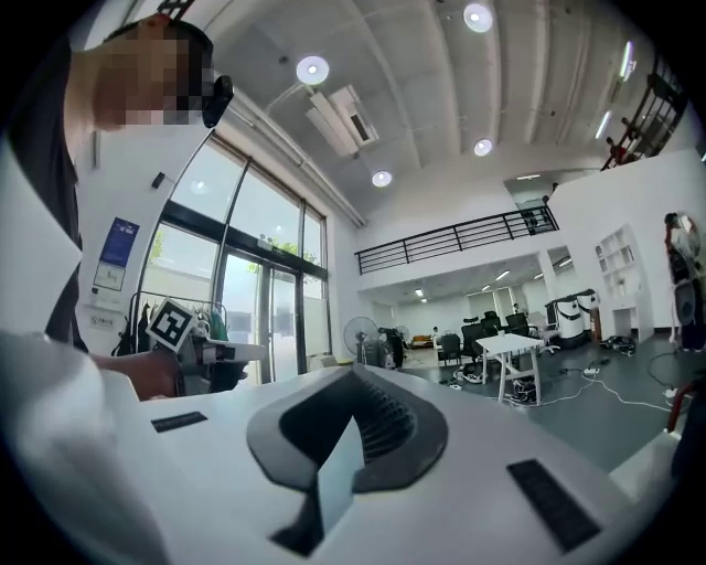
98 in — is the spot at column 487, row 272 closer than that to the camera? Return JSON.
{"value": false}
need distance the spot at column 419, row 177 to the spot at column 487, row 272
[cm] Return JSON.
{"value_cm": 377.4}
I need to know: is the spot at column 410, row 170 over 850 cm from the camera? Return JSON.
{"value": false}
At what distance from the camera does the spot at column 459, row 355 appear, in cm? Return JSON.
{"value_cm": 337.4}
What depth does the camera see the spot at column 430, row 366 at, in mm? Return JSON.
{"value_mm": 3904}
